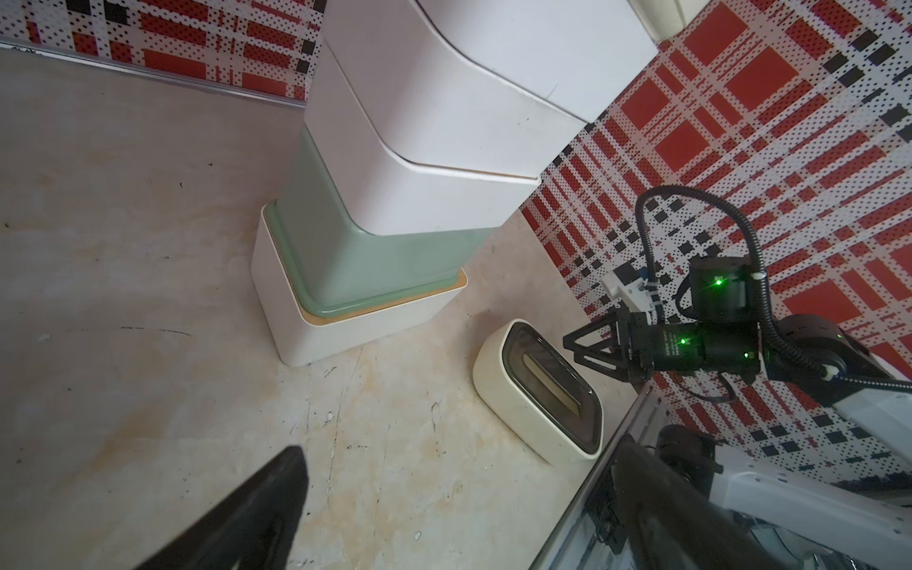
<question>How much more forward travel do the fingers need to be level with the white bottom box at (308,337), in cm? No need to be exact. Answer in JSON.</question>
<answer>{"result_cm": 17}</answer>
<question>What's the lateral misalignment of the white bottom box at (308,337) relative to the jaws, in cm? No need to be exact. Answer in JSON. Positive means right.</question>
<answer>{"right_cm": -14}</answer>
